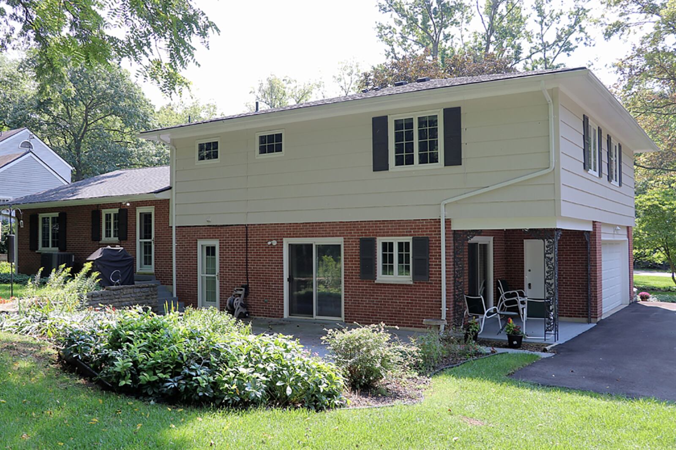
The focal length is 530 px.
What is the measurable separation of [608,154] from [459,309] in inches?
258

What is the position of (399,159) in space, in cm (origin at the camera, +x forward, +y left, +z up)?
(1142, -133, 141)

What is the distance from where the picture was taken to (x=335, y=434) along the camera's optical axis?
4.70 metres

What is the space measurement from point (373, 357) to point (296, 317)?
21.1 ft

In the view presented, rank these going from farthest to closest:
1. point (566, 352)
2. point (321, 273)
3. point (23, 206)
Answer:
point (23, 206)
point (321, 273)
point (566, 352)

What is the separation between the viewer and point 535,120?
33.0 ft

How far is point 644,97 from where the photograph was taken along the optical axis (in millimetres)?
25453

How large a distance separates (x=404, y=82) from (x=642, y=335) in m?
8.03

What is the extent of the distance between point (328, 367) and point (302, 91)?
37.7 m

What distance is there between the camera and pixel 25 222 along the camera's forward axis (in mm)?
19328

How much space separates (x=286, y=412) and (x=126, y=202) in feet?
39.6

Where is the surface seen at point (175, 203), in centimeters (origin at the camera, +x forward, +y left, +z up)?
(1452, 446, 59)

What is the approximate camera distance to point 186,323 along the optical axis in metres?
6.87

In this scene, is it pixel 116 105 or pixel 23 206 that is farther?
pixel 116 105

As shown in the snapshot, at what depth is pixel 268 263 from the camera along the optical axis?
13141 mm

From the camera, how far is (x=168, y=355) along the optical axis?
5.68m

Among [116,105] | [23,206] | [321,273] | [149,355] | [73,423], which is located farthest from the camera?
[116,105]

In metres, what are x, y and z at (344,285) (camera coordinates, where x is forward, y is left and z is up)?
(12.06, -0.16, -1.38)

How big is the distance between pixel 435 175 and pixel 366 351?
528 cm

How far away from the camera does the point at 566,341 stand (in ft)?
33.5

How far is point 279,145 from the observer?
1307 cm

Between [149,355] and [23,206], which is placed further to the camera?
[23,206]

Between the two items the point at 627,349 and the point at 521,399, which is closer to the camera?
the point at 521,399
